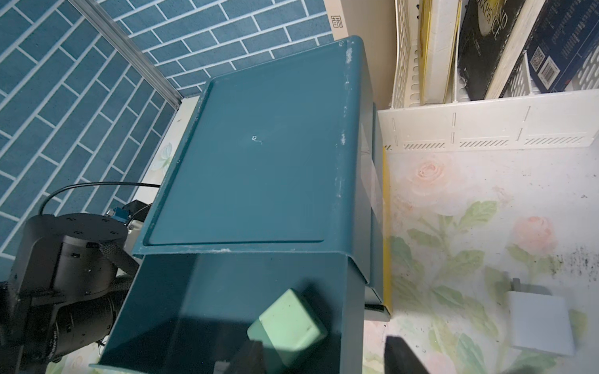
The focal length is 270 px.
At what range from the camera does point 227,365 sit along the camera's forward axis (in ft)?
0.608

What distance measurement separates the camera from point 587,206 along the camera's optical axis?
11.85 inches

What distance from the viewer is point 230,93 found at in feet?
0.973

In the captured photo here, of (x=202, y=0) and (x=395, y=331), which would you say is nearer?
(x=395, y=331)

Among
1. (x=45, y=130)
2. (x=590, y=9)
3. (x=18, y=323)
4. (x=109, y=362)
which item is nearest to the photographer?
(x=109, y=362)

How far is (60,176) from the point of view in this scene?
62.9 centimetres

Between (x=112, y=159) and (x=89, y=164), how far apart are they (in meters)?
0.054

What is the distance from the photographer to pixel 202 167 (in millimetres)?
252

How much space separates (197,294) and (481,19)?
0.512 metres

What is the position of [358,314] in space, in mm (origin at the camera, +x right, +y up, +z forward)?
(40, -79, 172)

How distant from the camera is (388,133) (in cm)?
41.0

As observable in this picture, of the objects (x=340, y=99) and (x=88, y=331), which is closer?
(x=340, y=99)

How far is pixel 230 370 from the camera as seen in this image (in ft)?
0.251

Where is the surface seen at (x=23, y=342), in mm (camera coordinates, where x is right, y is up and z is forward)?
(-229, -121, 232)

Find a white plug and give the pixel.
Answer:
[540,321]

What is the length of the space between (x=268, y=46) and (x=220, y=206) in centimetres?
59.5

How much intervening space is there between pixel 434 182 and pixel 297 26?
0.477m

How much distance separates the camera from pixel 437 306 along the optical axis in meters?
0.313
